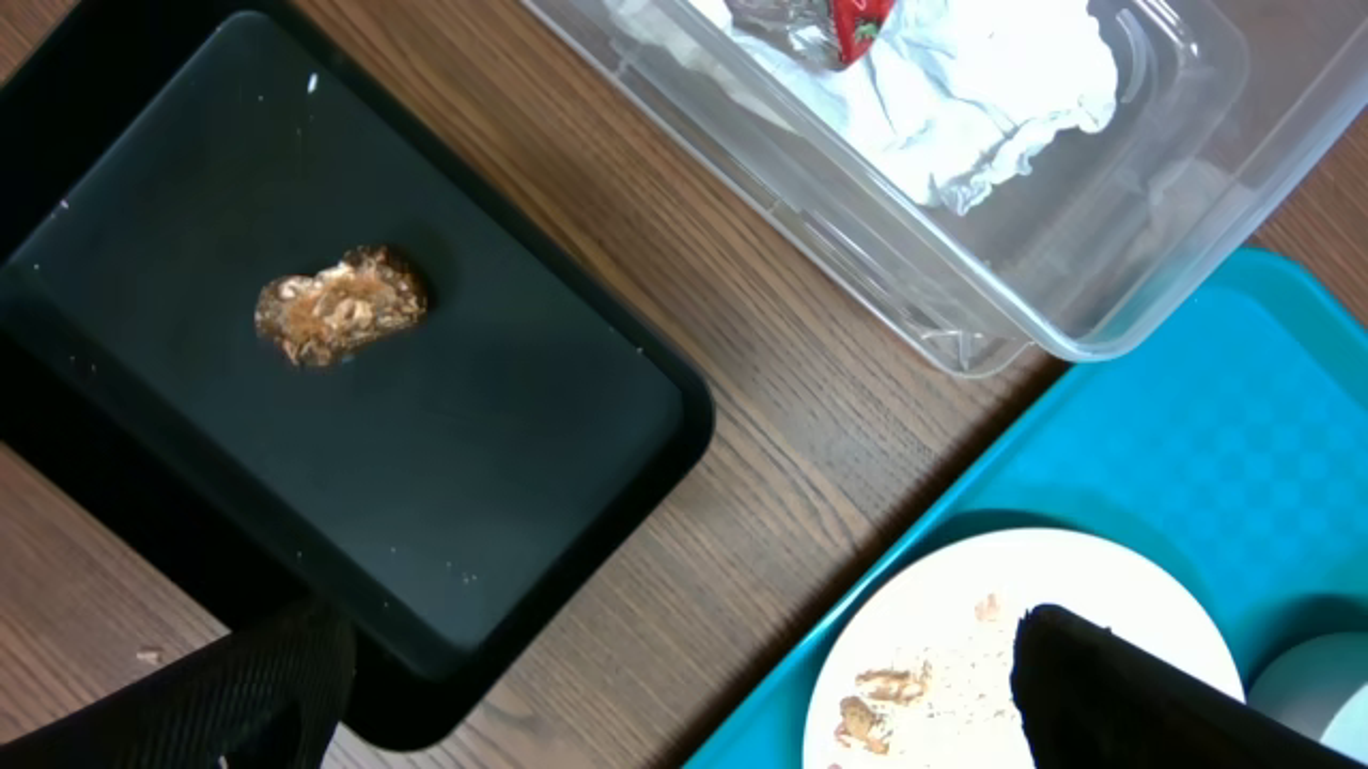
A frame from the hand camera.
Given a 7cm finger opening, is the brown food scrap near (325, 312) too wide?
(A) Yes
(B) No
B
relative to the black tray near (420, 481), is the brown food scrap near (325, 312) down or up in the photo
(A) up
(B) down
A
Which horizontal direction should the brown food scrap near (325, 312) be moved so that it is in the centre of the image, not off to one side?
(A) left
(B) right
B
